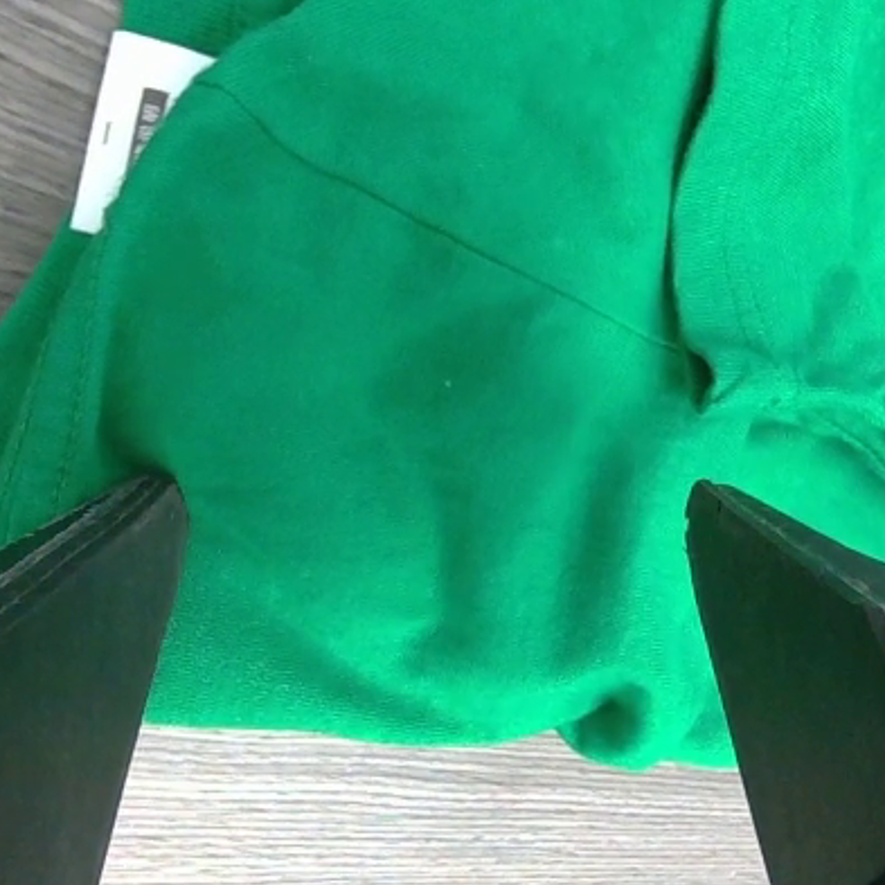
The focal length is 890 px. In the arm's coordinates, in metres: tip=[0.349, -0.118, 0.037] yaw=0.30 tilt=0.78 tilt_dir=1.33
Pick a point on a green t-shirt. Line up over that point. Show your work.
Green t-shirt: pixel (600, 179)
Spot straight below the gripper: (384, 468)
Error right in the picture ≈ 0.044 m
Error up in the picture ≈ 0.053 m
Picture right, in the arm's axes = (cos(yaw), sin(yaw)) = (cos(0.30), sin(0.30)) = (0.955, 0.296)
Picture up, in the arm's axes = (-sin(yaw), cos(yaw)) = (-0.296, 0.955)
Move = error right * picture right + error up * picture up = 0.044 * (0.955, 0.296) + 0.053 * (-0.296, 0.955) = (0.026, 0.064) m
Target = tip + move = (0.349, -0.118) + (0.026, 0.064) = (0.375, -0.054) m
Length of the move = sqrt(0.026^2 + 0.064^2) = 0.069 m
Lined up already (within 0.02 m)? 0.069 >= 0.02, so no
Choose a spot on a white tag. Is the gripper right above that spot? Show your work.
White tag: pixel (145, 73)
Spot straight below the gripper: (384, 468)
Error right in the picture ≈ -0.038 m
Error up in the picture ≈ 0.068 m
Picture right, in the arm's axes = (cos(yaw), sin(yaw)) = (cos(0.30), sin(0.30)) = (0.955, 0.296)
Picture up, in the arm's axes = (-sin(yaw), cos(yaw)) = (-0.296, 0.955)
Move = error right * picture right + error up * picture up = -0.038 * (0.955, 0.296) + 0.068 * (-0.296, 0.955) = (-0.056, 0.054) m
Target = tip + move = (0.349, -0.118) + (-0.056, 0.054) = (0.293, -0.064) m
Length of the move = sqrt((-0.056)^2 + 0.054^2) = 0.078 m
Lined up (within 0.02 m)? 0.078 >= 0.02, so no
